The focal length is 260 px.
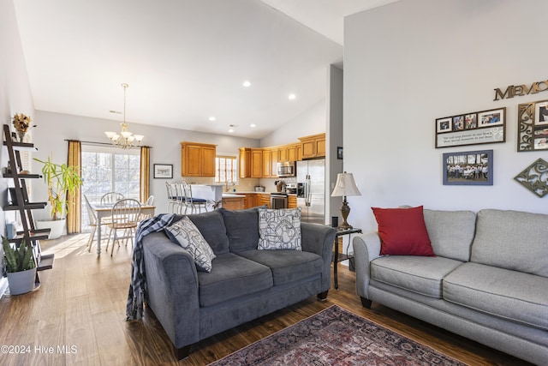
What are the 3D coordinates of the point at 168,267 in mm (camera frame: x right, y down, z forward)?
(-704, 559, 1724)

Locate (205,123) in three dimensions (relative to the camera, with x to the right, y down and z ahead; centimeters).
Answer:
(-189, -167, 720)

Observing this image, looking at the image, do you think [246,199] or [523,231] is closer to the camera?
[523,231]

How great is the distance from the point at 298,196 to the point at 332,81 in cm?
266

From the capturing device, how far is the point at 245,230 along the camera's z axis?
2814 millimetres

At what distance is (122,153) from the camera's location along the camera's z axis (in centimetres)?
643

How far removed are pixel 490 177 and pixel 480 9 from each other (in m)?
1.73

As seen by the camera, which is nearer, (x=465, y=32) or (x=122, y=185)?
(x=465, y=32)

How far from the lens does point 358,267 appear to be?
2551mm

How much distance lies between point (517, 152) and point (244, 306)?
2864 millimetres

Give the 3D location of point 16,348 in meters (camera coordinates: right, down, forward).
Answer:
(-1.85, 1.19, 1.86)

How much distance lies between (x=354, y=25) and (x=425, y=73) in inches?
52.9

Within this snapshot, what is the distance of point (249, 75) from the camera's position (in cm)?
527

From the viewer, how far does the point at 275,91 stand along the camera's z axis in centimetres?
601

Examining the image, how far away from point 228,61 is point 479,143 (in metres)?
4.04

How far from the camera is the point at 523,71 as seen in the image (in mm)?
2422

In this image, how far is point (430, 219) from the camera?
2.71 meters

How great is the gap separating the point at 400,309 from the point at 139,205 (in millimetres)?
4116

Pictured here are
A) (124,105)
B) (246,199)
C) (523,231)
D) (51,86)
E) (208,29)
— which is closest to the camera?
(523,231)

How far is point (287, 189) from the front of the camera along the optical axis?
7.01 metres

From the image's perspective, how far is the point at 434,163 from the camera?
2988 mm

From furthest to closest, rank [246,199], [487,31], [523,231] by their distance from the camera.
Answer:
[246,199] > [487,31] > [523,231]

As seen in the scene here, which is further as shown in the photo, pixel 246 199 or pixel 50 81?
pixel 246 199
